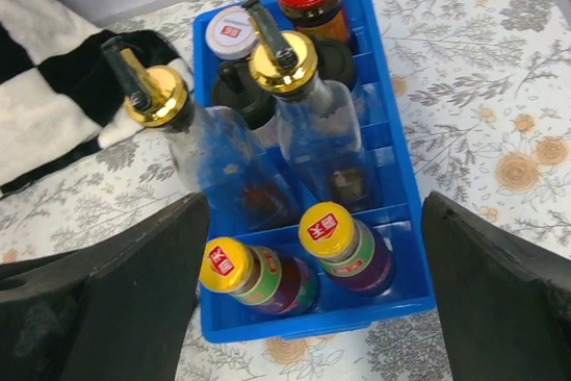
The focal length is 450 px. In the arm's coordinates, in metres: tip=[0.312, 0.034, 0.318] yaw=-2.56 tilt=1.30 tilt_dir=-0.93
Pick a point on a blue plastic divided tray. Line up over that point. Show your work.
Blue plastic divided tray: at (345, 310)
Going straight down, the gripper lands at: (382, 289)
Offset right in the image: about -0.028 m
Offset up in the image: about -0.017 m
Image right, in the arm's axes = (cos(yaw), sin(yaw)) = (cos(-2.56), sin(-2.56)) = (-0.836, -0.549)
Image up, in the arm's axes = (-sin(yaw), cos(yaw)) = (0.549, -0.836)
Move = offset right * image right + offset up * image up = -0.028 * (-0.836, -0.549) + (-0.017) * (0.549, -0.836) = (0.014, 0.030) m
Goal = tip + move = (0.312, 0.034) + (0.014, 0.030) = (0.326, 0.064) m
Length of the move = sqrt(0.014^2 + 0.030^2) = 0.033 m
Lined up to begin with (within 0.02 m)? 0.033 >= 0.02, so no
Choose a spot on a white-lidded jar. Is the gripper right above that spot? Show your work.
White-lidded jar: at (229, 36)
Going straight down, the gripper lands at: (382, 289)
Offset right in the image: about -0.137 m
Offset up in the image: about 0.248 m
Image right, in the arm's axes = (cos(yaw), sin(yaw)) = (cos(-2.56), sin(-2.56)) = (-0.836, -0.549)
Image up, in the arm's axes = (-sin(yaw), cos(yaw)) = (0.549, -0.836)
Move = offset right * image right + offset up * image up = -0.137 * (-0.836, -0.549) + 0.248 * (0.549, -0.836) = (0.251, -0.132) m
Goal = tip + move = (0.312, 0.034) + (0.251, -0.132) = (0.563, -0.098) m
Length of the move = sqrt(0.251^2 + (-0.132)^2) = 0.284 m
Lined up (within 0.02 m)? 0.284 >= 0.02, so no
